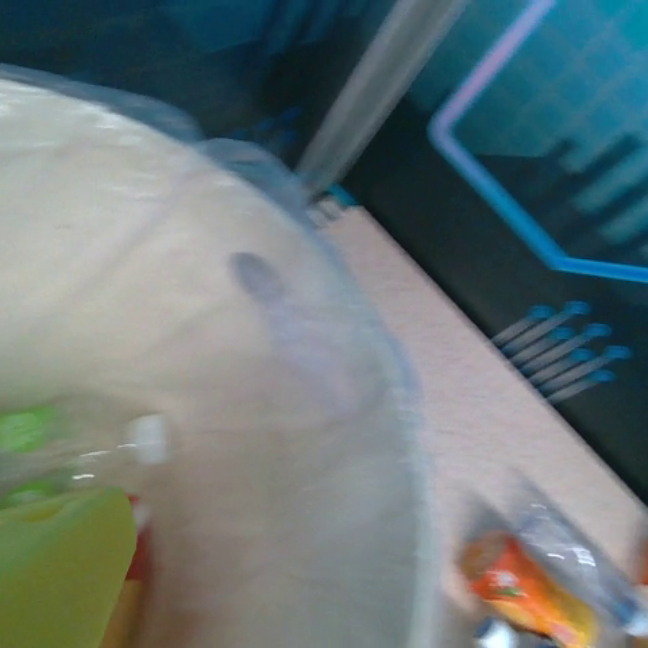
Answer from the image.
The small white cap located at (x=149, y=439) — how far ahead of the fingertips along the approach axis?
About 20.0cm, forward only.

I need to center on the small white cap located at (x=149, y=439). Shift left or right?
Left, no doubt.

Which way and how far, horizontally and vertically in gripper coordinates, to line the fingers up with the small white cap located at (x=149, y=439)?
The gripper should go 15.9cm left and 15.0cm down.

